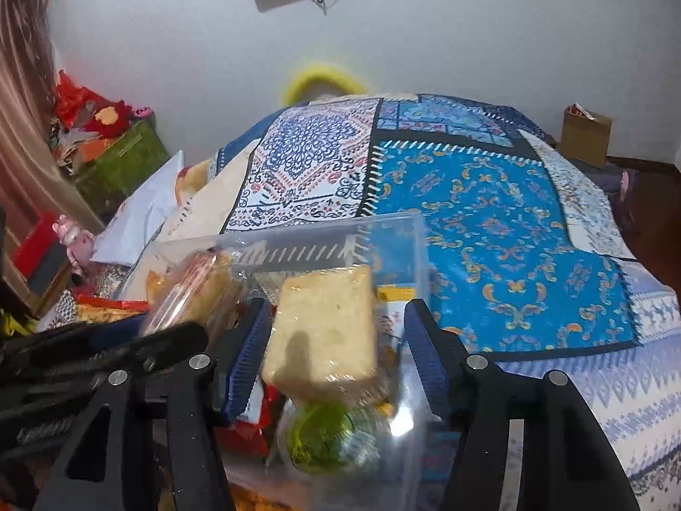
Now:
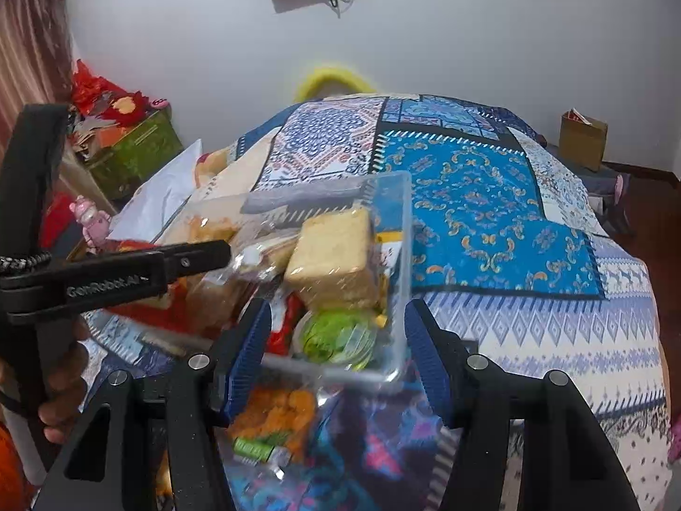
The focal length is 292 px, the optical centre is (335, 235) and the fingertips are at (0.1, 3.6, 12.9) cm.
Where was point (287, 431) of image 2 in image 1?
out of view
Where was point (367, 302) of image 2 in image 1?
[373, 401]
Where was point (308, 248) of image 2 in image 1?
[292, 331]
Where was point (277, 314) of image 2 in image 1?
[256, 398]
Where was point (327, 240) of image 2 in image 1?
[317, 319]
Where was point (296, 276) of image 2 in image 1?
[278, 377]
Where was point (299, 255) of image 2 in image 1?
[280, 340]
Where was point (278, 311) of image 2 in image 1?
[257, 395]
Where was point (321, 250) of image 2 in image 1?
[311, 336]
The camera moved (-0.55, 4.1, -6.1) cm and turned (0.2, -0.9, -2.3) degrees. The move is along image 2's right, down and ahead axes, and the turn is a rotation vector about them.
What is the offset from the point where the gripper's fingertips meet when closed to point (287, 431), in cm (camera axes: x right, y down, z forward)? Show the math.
Match in image 1: out of view, so can't triangulate
Depth by eye ≈ 15.7 cm
Right of the camera ≈ -3.2 cm
Down from the camera ≈ 12.7 cm
Offset = (right, down, depth) - fingertips = (-3.2, 12.7, 15.7) - (0.1, 3.6, 12.9) = (-3.3, 9.1, 2.8) cm
Would closing now pinch that exact spot? no
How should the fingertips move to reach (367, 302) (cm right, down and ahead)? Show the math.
Match in image 1: (373, 401)
Lens distortion: too large to triangulate
Depth by eye ≈ 19.6 cm
Right of the camera = (x - centre x) · depth / focal length = (367 - 335) · 19.6 / 292 = 2.1 cm
Down from the camera = (y - centre y) · depth / focal length = (302 - 235) · 19.6 / 292 = 4.5 cm
Offset = (right, down, depth) - fingertips = (2.1, 4.5, 19.6) - (0.1, 3.6, 12.9) = (2.0, 0.9, 6.7) cm
Would closing now pinch that exact spot? no
